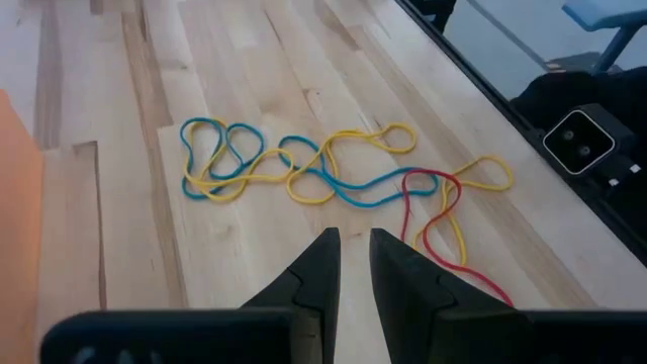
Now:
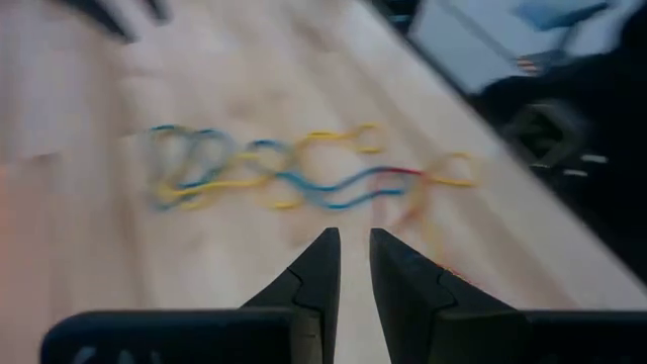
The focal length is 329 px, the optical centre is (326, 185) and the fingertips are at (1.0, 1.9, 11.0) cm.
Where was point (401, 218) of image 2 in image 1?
[430, 219]
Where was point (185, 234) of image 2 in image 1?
[218, 224]
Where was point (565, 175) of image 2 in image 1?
[599, 183]
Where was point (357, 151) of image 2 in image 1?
[386, 151]
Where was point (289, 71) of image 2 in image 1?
[320, 68]
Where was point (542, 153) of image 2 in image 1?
[576, 160]
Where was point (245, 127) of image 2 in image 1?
[276, 123]
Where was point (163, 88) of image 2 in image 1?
[199, 82]
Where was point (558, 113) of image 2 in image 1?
[601, 120]
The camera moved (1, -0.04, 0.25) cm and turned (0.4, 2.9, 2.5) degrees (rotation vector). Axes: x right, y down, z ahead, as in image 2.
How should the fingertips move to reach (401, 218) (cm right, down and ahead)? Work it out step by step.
Match in image 1: (430, 219)
Lens distortion: small
Corrected for the turn = (430, 219) rotated by (-0.4, -2.9, -2.5) degrees = (413, 217)
Shift in x = 413 - 401 = 12 px
Pixels from centre = 413 - 326 = 87 px
Depth = (focal length * move right - pixels from centre * move ahead) / shift = (329 * 1 - 87 * 0.25) / 12 = (329 - 21.75) / 12 = 307.25 / 12 = 25.6 cm
Right of the camera = (x - centre x) * depth / focal length = (401 - 326) * 25.6 / 329 = 5.8 cm
Down from the camera = (y - centre y) * depth / focal length = (218 - 185) * 25.6 / 329 = 2.6 cm
Offset = (right, down, depth) - fingertips = (5.8, 2.6, 25.6) - (1.0, 1.9, 11.0) = (4.8, 0.7, 14.6) cm
Would closing now pinch that exact spot? no
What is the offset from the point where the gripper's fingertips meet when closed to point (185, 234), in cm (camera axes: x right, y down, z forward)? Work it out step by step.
Match in image 1: (218, 224)
Lens distortion: small, but there's too little parallax to triangulate reliably
Depth by eye: about 22.1 cm
Right of the camera = (x - centre x) * depth / focal length = (185 - 326) * 22.1 / 329 = -9.5 cm
Down from the camera = (y - centre y) * depth / focal length = (234 - 185) * 22.1 / 329 = 3.3 cm
Offset = (right, down, depth) - fingertips = (-9.5, 3.3, 22.1) - (1.0, 1.9, 11.0) = (-10.5, 1.4, 11.1) cm
Would closing now pinch that exact spot? no
